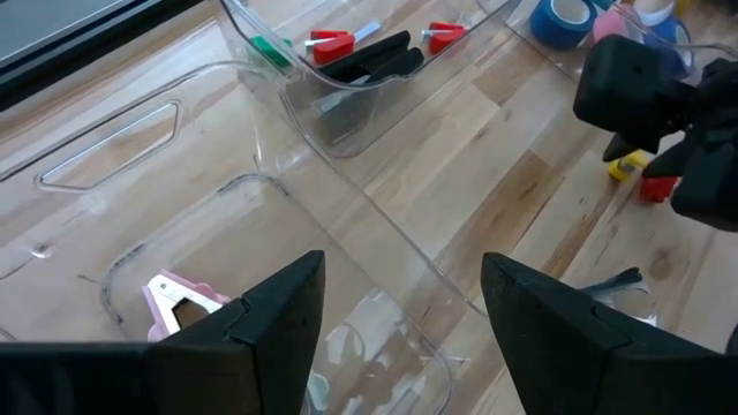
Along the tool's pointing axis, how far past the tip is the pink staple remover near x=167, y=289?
Still 117 mm.
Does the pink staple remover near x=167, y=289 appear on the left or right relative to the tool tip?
Left, no doubt.
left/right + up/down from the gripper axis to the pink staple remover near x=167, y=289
It's 146 mm to the left and 78 mm down.
